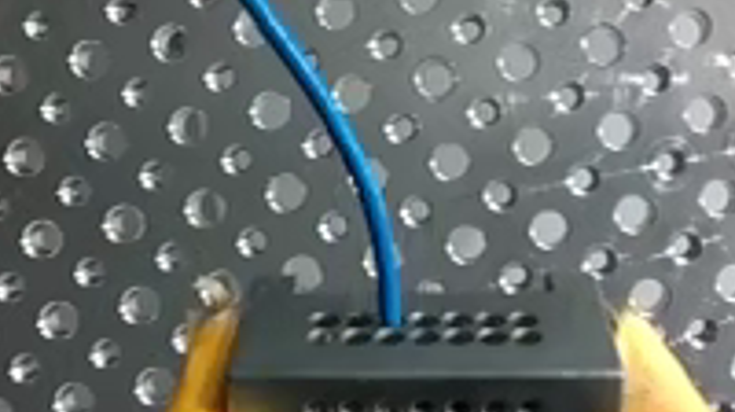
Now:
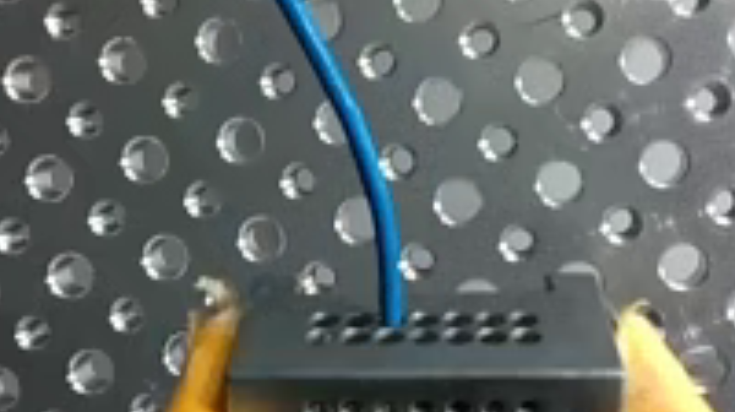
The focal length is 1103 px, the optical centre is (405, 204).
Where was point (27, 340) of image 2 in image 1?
[20, 375]
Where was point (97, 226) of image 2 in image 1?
[79, 280]
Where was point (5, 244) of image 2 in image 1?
[0, 295]
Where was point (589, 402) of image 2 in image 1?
on the gripper
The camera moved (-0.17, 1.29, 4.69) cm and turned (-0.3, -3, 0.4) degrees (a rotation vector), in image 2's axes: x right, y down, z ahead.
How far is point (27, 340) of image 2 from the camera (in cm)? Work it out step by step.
In image 1: (20, 375)
Lens distortion: small
Without the rotation = (20, 375) rotated by (0.3, 3, -0.4) degrees = (85, 369)
Parallax in x = 85 - 27 = 58 px
Pixels from centre = 85 - 405 = -320 px
Depth = (focal length · move right - pixels from centre · move ahead) / parallax = (1103 · (-0.17) - (-320) · 4.69) / 58 = (-187.51 - (-1500.8)) / 58 = 1313.29 / 58 = 22.6 cm
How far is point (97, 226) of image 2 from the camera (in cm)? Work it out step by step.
In image 1: (79, 280)
Lens distortion: small
Without the rotation = (79, 280) rotated by (0.3, 3, -0.4) degrees = (142, 275)
Parallax in y = 275 - 226 = 49 px
Pixels from centre = 275 - 204 = 71 px
Depth = (focal length · move down - pixels from centre · move ahead) / parallax = (1103 · 1.29 - 71 · 4.69) / 49 = (1422.87 - 332.99) / 49 = 1089.88 / 49 = 22.2 cm
